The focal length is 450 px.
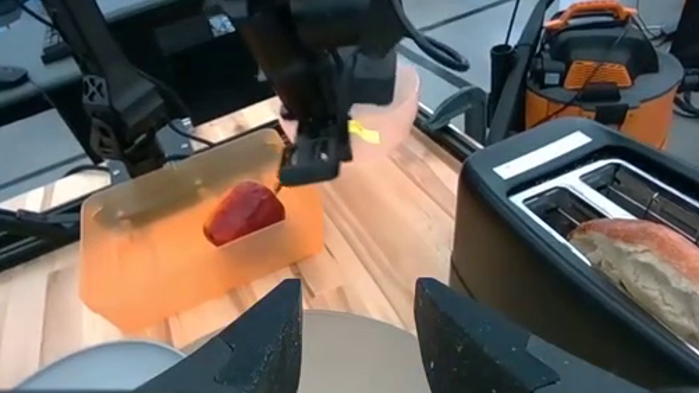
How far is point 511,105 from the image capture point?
1.487 metres

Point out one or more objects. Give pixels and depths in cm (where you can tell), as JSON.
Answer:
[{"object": "translucent pink bowl", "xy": [394, 103]}, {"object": "bagel", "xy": [659, 291], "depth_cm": 22.4}]

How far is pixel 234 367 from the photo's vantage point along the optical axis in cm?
6.2

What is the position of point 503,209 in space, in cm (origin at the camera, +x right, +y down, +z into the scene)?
(9.4, 0.8, 28.5)

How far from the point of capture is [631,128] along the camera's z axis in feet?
4.567

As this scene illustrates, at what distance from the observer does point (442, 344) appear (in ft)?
0.292

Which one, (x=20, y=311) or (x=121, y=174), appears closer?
(x=20, y=311)

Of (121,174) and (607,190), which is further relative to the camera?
(121,174)

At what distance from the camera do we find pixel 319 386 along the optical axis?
1.228ft

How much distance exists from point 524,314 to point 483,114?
0.406 m

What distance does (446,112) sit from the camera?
24.16 inches

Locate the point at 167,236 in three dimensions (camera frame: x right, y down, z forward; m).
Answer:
(-0.229, 0.050, 0.557)

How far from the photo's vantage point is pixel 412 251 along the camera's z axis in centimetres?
47.8

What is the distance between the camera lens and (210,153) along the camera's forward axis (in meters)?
0.582

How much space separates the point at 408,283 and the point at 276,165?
0.842 ft

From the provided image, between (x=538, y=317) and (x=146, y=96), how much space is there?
18.72 inches

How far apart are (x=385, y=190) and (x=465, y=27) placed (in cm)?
282.6

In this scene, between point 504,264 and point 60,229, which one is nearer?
point 504,264
